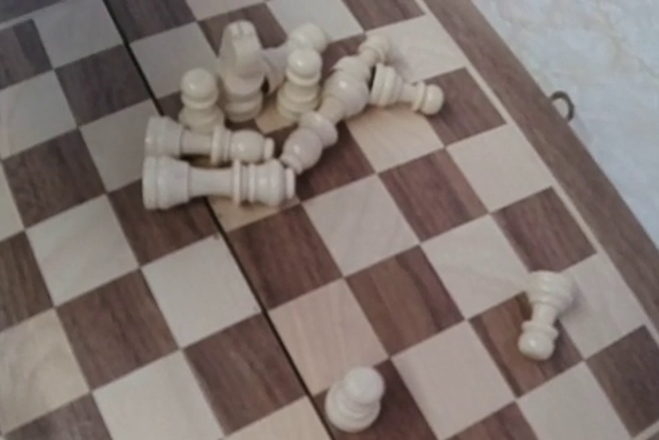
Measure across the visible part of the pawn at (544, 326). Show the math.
Physical size ≈ 2.9 cm
Endpoints: (539, 360), (554, 273)
Size in the image = √((554 - 539)² + (360 - 273)²) = 88 px
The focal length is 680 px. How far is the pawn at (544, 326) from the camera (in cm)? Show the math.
Distance = focal length × physical size / size in the image = 680 × 2.9 / 88 = 22.4 cm
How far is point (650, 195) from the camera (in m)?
0.28
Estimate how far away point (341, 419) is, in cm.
19.7
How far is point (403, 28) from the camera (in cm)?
26.5
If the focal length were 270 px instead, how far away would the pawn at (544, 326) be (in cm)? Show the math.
Distance = focal length × physical size / size in the image = 270 × 2.9 / 88 = 8.9 cm
